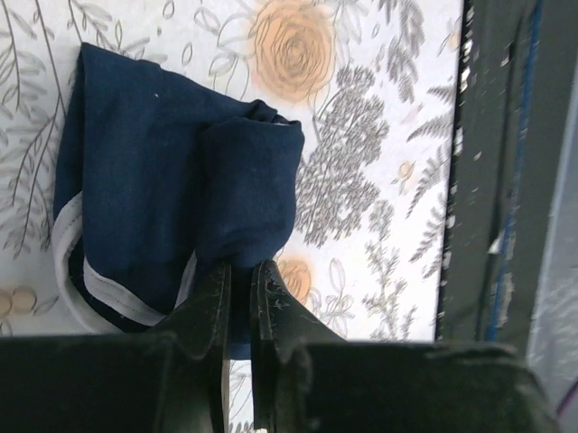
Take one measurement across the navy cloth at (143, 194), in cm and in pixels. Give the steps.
Physical span ≈ 8.2 cm
Endpoints: (56, 176), (291, 226)
Span in the image = √((291 − 56)² + (226 − 176)²) = 240 px
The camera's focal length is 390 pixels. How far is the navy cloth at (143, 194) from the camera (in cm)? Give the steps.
Depth = focal length × physical span ÷ span in the image = 390 × 8.2 ÷ 240 = 13.3 cm
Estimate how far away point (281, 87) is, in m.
0.162
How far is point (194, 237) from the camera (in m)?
0.147
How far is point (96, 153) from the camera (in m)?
0.127
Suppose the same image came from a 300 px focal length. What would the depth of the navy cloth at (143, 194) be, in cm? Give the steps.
Depth = focal length × physical span ÷ span in the image = 300 × 8.2 ÷ 240 = 10.2 cm
